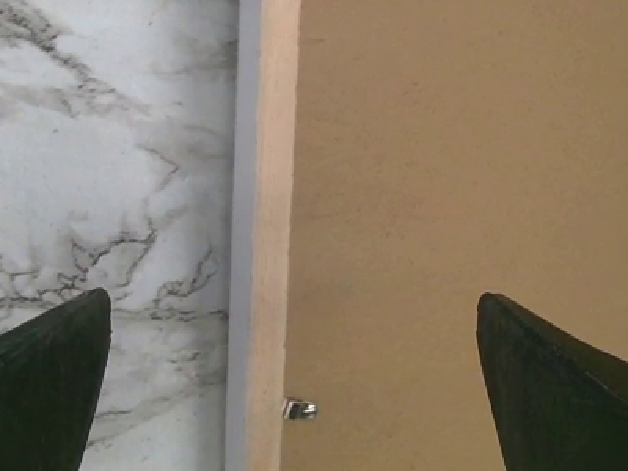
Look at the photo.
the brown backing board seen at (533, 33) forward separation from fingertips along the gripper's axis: 6.4 inches
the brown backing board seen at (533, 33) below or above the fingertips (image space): above
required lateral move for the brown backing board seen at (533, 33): right
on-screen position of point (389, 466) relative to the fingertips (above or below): below
